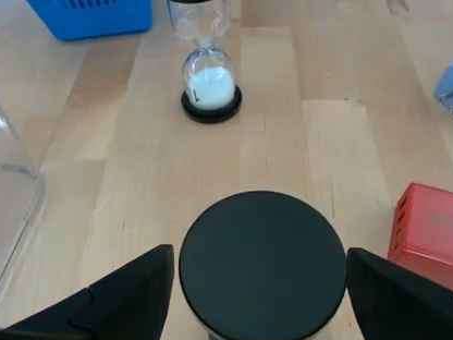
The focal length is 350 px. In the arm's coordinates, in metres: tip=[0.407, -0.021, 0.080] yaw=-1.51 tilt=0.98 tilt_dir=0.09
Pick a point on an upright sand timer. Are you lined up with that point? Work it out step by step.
Upright sand timer: at (262, 277)
Where the gripper would land if lowered vertically: (257, 261)
Error right in the picture ≈ 0.002 m
Error up in the picture ≈ -0.007 m
Picture right, in the arm's axes = (cos(yaw), sin(yaw)) = (cos(-1.51), sin(-1.51)) = (0.061, -0.998)
Picture up, in the arm's axes = (-sin(yaw), cos(yaw)) = (0.998, 0.061)
Move = error right · picture right + error up · picture up = 0.002 · (0.061, -0.998) + (-0.007) · (0.998, 0.061) = (-0.007, -0.002) m
New position = tip + move = (0.407, -0.021) + (-0.007, -0.002) = (0.400, -0.023) m
Distance to move = √((-0.007)² + (-0.002)²) = 0.007 m
Lined up (within 0.02 m)? 0.007 < 0.02, so yes
